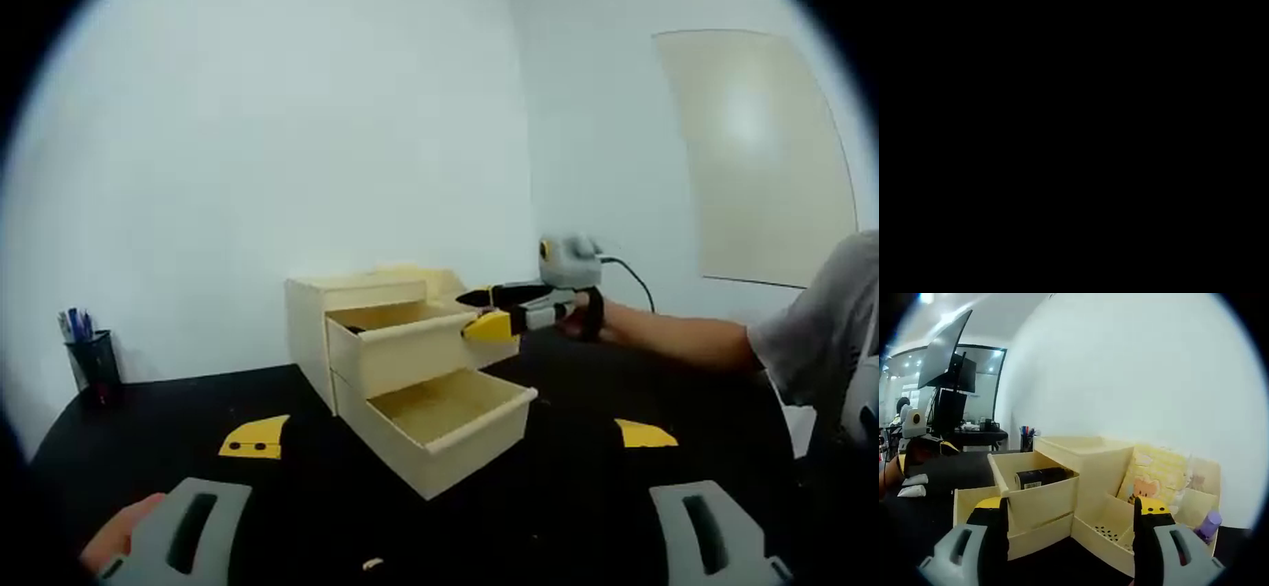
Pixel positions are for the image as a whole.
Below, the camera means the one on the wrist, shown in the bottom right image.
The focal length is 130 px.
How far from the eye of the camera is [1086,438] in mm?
330

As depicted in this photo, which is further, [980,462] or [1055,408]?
[1055,408]

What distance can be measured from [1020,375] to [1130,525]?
47.74 inches

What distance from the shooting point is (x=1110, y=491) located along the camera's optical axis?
21.4 cm

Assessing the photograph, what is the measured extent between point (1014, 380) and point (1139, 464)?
1.33 meters

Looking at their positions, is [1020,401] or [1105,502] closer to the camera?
[1105,502]

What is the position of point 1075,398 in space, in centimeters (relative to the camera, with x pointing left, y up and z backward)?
(-1.4, 15.1, -46.2)

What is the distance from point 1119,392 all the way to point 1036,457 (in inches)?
10.77

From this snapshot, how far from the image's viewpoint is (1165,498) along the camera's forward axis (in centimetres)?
15.1

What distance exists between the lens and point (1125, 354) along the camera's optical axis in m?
0.29

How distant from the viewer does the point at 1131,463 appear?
0.746ft

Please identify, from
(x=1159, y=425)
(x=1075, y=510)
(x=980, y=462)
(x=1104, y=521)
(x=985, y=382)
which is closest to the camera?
(x=1075, y=510)

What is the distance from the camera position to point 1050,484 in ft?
0.42

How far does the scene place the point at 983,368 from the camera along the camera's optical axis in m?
1.75

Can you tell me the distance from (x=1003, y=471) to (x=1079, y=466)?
0.474 feet

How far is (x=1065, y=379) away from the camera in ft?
1.66

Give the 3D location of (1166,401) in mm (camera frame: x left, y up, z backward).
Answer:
(-218, 87, -230)
